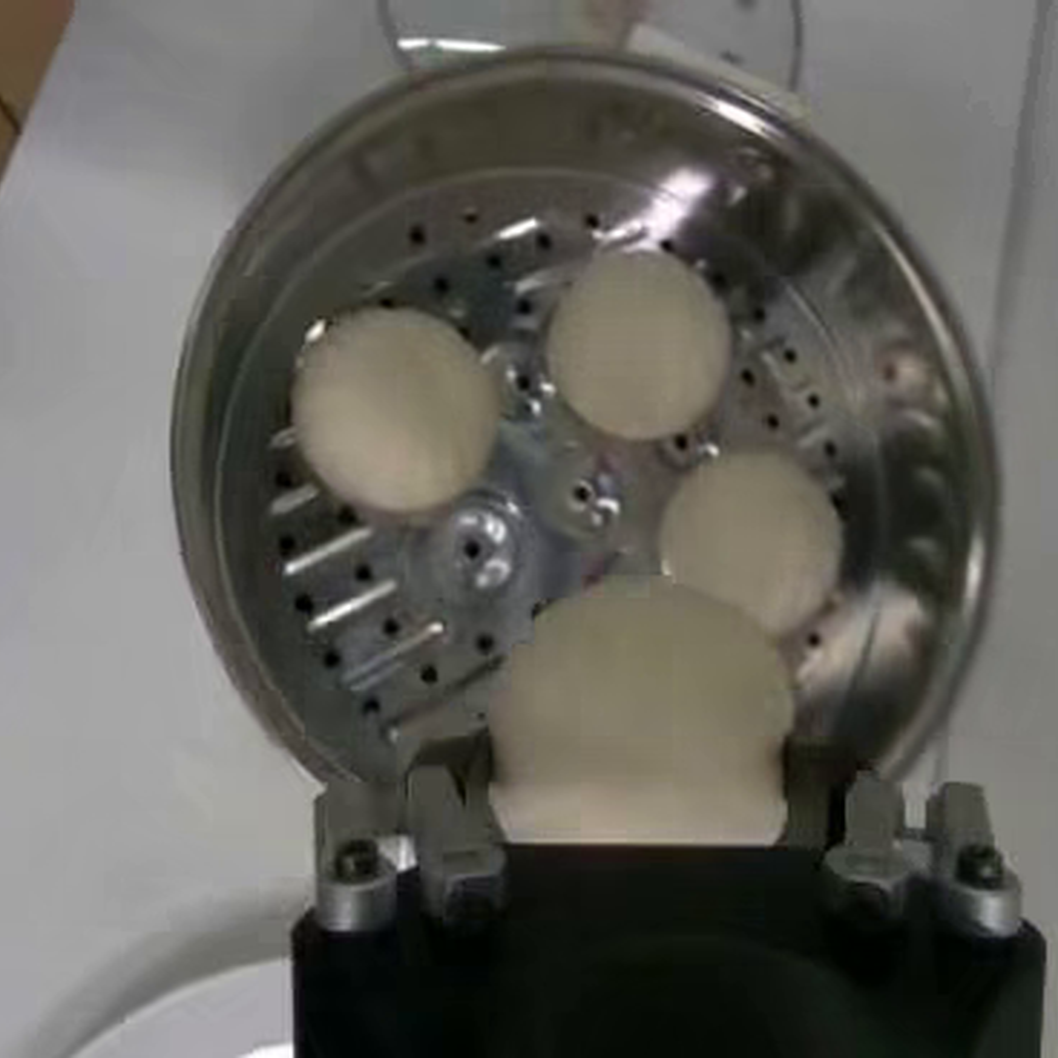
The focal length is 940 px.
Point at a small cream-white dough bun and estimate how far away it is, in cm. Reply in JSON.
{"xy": [392, 386], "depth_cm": 32.6}
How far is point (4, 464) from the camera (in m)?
0.47
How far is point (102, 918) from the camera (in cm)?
44.3
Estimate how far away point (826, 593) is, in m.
0.37
